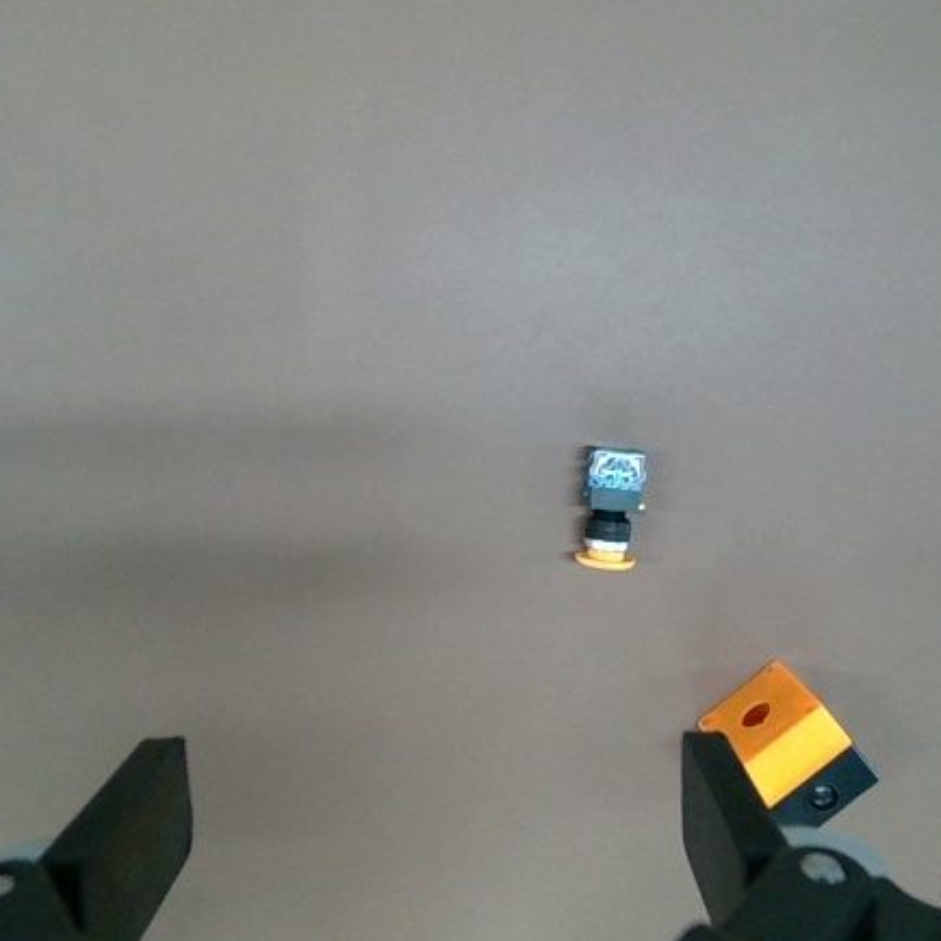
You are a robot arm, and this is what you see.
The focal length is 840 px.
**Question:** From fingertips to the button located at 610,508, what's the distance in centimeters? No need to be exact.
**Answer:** About 39 cm

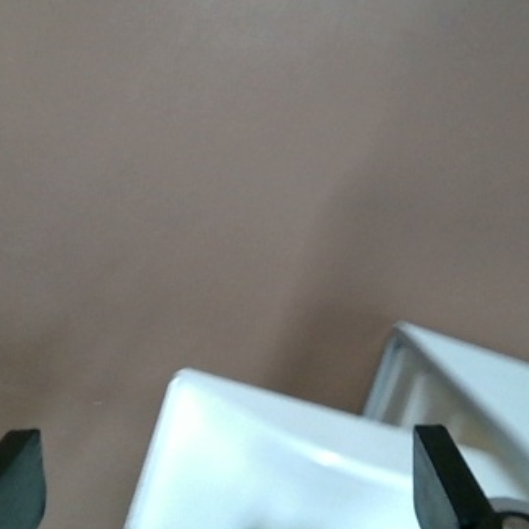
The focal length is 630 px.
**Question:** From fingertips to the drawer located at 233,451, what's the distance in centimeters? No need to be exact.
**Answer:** About 15 cm

